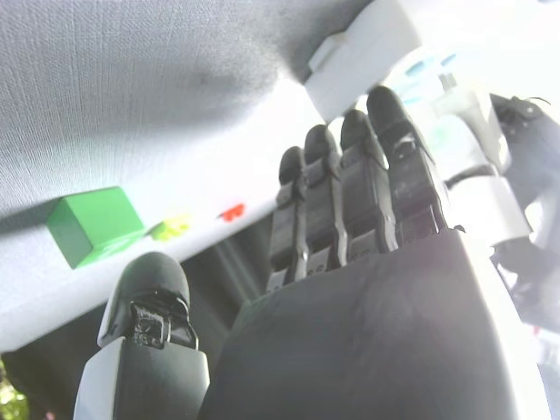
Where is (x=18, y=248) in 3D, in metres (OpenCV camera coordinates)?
(-0.147, 0.022, 0.175)

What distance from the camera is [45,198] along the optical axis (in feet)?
0.479

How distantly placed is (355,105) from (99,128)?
0.121 metres

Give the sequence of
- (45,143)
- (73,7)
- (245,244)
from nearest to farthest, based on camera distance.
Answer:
1. (73,7)
2. (45,143)
3. (245,244)

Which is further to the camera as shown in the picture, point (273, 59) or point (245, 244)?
point (245, 244)

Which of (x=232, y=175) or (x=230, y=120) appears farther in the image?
(x=232, y=175)

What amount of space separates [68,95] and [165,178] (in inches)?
4.25

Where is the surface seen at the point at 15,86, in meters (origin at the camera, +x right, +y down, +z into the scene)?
(-0.072, -0.033, 0.086)

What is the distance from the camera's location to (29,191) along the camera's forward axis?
134mm

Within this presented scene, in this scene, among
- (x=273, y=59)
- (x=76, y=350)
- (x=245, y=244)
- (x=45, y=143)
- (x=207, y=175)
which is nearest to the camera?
(x=45, y=143)

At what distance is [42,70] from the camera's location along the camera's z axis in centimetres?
8.6

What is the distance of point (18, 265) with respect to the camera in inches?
7.74

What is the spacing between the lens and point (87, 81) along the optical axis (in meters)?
0.099

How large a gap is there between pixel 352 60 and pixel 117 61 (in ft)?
0.349

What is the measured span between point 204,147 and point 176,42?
3.60 inches

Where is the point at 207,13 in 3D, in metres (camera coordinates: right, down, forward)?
(-0.023, -0.063, 0.100)

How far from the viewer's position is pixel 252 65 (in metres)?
0.140

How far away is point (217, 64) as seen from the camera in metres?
0.126

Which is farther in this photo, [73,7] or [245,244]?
[245,244]

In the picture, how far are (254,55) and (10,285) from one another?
23.3 centimetres

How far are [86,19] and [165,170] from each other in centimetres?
11.6

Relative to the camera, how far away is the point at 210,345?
748 mm

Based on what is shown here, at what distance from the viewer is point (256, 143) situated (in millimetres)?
239
